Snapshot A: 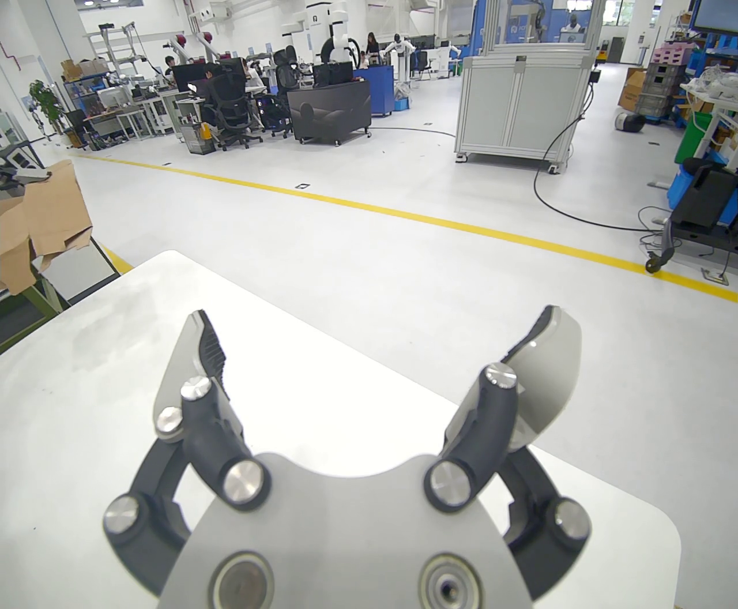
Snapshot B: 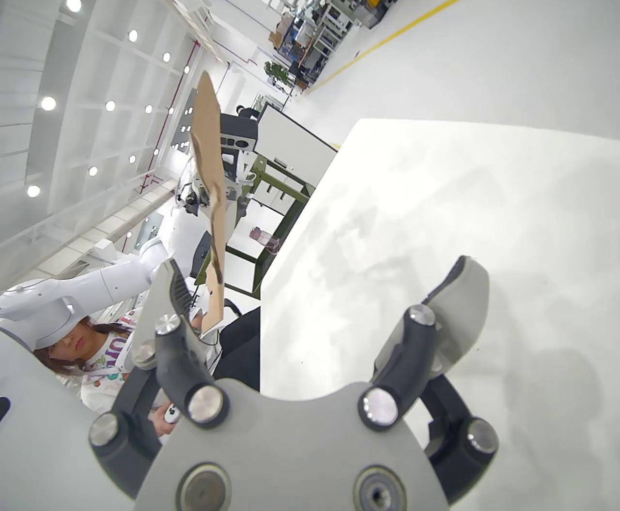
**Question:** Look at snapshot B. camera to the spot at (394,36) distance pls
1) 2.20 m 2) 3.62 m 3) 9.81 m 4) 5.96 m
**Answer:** 1

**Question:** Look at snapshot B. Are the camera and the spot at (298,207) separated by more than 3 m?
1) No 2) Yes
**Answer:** 1

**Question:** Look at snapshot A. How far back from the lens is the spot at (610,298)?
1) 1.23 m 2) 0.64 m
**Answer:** 1

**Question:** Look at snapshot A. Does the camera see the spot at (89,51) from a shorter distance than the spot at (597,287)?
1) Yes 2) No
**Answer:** 2

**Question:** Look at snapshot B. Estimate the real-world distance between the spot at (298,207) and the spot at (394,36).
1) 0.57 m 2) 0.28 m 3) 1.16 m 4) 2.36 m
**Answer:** 4

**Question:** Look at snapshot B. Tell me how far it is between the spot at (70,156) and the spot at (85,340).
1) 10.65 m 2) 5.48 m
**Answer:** 2

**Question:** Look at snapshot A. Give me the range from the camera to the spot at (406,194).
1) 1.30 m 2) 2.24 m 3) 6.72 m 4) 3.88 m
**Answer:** 2

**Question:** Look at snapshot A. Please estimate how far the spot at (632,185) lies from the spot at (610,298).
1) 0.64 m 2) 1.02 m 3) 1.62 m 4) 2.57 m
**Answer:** 3

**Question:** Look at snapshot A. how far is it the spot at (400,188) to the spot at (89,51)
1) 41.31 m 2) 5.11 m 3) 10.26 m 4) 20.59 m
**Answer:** 2

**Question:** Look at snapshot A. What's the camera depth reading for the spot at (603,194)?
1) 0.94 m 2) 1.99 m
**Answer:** 2

